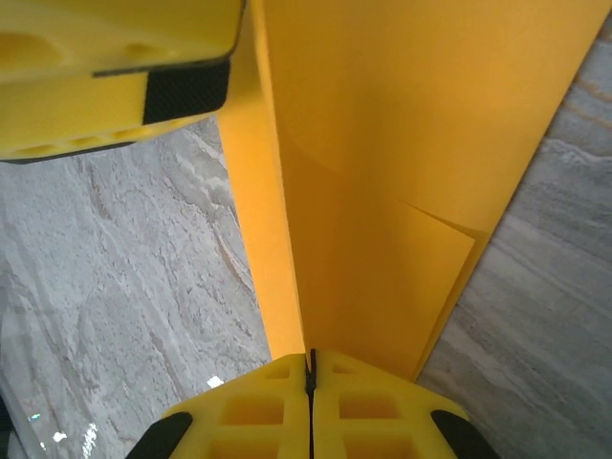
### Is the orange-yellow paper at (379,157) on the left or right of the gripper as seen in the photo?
right

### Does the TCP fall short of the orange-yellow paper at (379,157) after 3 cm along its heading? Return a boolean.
False

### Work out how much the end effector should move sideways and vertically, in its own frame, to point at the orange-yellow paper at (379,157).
Right by 1.6 cm; up by 4.9 cm

